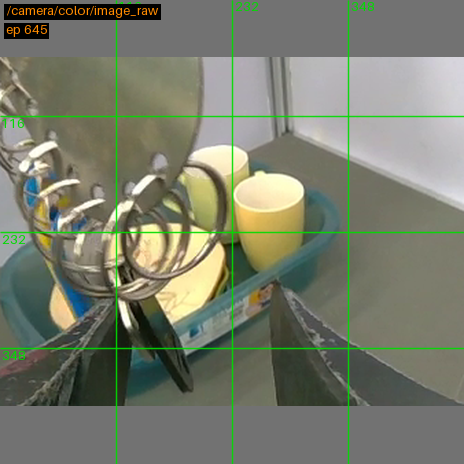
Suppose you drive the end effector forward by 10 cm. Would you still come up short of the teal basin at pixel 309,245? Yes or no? Yes
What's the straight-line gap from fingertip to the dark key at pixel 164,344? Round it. Roughly 2 cm.
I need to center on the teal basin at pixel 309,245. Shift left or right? The teal basin at pixel 309,245? right.
